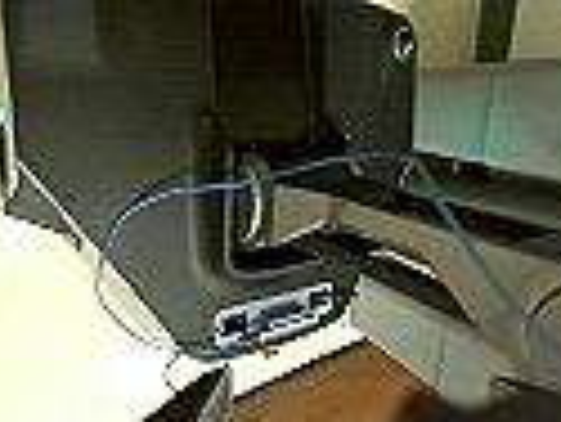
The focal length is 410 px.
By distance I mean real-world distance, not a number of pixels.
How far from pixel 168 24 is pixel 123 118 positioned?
125 millimetres

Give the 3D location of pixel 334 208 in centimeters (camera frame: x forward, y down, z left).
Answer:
(41.8, -0.2, -5.5)

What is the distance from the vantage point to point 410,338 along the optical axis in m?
1.085

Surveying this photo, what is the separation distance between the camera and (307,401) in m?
1.262

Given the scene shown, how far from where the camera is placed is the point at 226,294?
0.567m

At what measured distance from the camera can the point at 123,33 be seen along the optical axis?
1.507ft

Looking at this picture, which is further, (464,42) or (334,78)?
(464,42)

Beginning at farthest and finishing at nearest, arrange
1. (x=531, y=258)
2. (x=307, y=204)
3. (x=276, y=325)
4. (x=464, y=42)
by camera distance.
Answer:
(x=464, y=42)
(x=276, y=325)
(x=307, y=204)
(x=531, y=258)

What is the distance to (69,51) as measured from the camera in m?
0.433

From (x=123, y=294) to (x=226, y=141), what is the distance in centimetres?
23.2

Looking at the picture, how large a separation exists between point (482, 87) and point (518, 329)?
2.494 feet

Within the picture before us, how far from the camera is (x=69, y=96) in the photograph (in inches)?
17.21

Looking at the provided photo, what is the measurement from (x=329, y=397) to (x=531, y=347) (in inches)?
47.64

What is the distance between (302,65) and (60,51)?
34.8 centimetres

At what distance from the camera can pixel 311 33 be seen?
0.635 meters

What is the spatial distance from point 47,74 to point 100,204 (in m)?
0.145

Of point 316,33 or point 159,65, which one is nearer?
point 159,65

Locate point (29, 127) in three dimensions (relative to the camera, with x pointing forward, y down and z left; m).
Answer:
(0.421, -0.085, 0.257)

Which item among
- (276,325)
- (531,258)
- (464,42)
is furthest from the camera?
(464,42)

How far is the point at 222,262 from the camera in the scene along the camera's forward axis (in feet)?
1.791

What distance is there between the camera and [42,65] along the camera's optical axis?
1.381ft

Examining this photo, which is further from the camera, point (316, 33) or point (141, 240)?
point (316, 33)

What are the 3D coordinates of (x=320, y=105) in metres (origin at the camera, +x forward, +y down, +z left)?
(0.644, -0.167, -0.064)
